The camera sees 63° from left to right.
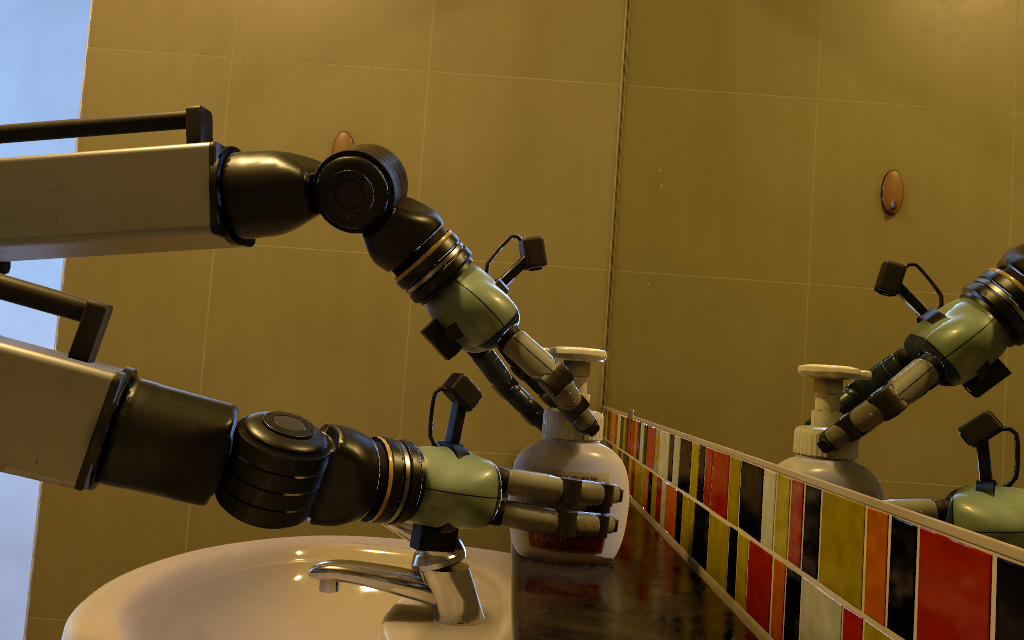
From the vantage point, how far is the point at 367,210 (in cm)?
60.7

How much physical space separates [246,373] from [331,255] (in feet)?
0.790

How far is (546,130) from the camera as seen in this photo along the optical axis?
1.405m

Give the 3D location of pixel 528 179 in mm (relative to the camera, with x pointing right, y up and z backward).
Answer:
(28, 237, -1399)

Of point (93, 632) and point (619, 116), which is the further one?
point (619, 116)

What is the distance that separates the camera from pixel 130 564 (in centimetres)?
135.6

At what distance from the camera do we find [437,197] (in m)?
1.397

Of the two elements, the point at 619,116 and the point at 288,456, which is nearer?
the point at 288,456

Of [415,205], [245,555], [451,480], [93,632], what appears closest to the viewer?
[451,480]

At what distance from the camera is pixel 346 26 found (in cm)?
141.5

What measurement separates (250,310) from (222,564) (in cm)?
44.9

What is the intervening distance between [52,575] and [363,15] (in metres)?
1.062

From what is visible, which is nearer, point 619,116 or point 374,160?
point 374,160

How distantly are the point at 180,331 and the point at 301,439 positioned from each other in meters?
0.959

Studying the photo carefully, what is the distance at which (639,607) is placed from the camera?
54.0 centimetres

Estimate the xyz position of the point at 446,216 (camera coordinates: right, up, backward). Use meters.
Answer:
(-0.110, 0.174, -1.395)

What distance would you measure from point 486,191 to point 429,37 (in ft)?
0.928

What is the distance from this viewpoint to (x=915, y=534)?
1.066ft

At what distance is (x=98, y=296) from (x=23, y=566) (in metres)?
1.836

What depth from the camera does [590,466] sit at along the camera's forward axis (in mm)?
644

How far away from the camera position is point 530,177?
140.0 centimetres

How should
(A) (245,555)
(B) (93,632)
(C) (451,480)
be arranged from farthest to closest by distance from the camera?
(A) (245,555) > (B) (93,632) > (C) (451,480)

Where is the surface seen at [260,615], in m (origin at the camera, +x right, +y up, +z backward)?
(-0.333, -0.392, -1.101)
